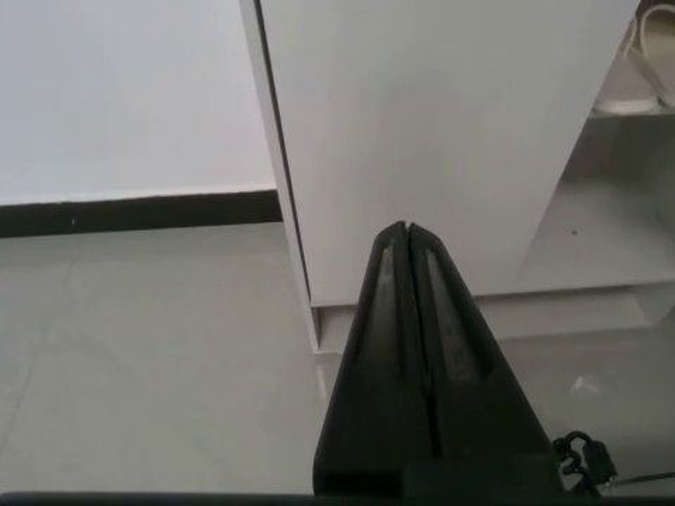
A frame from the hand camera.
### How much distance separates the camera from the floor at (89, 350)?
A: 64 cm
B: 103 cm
A: 64 cm

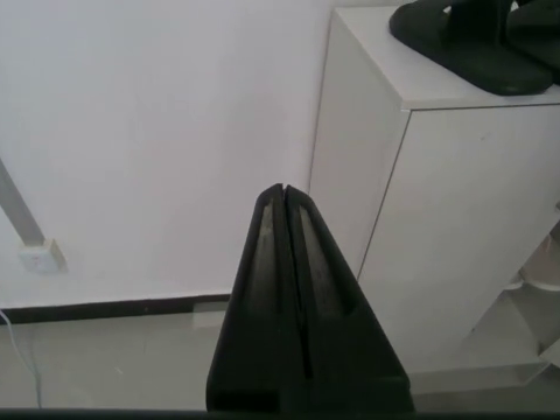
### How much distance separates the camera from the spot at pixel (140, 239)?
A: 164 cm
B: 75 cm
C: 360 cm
B: 75 cm

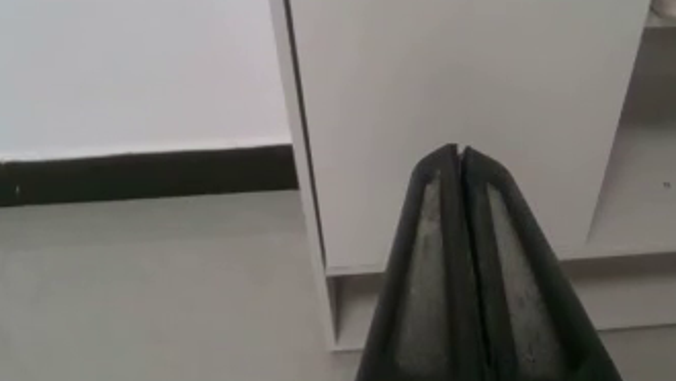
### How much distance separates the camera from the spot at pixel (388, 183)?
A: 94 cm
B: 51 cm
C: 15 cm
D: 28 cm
B: 51 cm

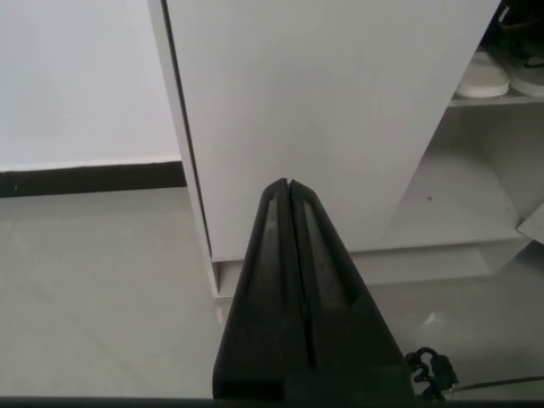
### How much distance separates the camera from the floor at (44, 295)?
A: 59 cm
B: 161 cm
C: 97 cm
A: 59 cm

